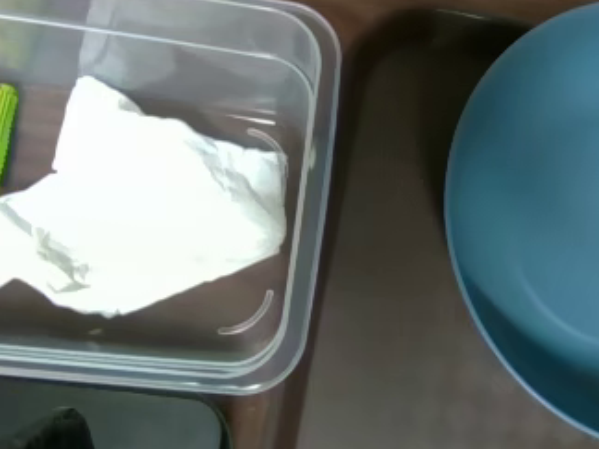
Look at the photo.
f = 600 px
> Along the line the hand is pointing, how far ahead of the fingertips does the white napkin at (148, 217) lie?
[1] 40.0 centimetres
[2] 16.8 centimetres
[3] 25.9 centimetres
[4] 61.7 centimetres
2
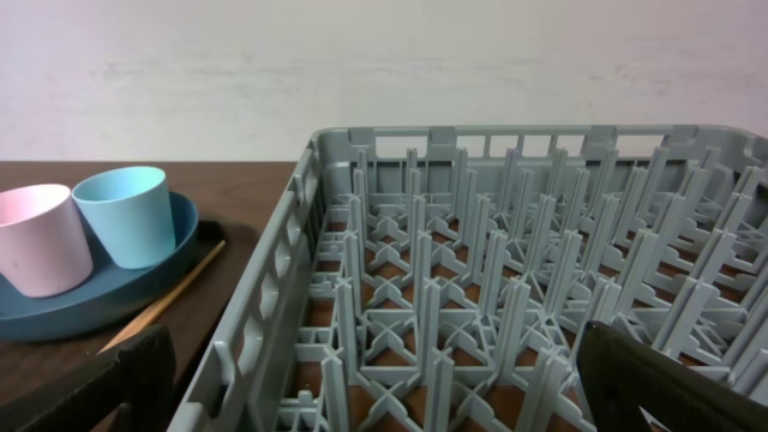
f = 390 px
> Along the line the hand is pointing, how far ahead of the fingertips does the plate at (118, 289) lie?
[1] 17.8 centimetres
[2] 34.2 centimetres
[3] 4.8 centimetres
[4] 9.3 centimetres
1
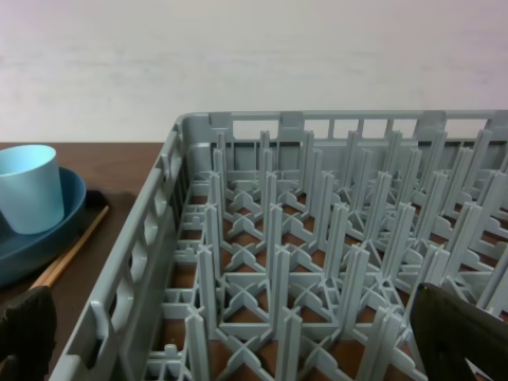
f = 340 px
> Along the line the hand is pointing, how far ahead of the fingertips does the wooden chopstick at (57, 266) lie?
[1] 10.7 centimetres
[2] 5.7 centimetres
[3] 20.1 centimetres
3
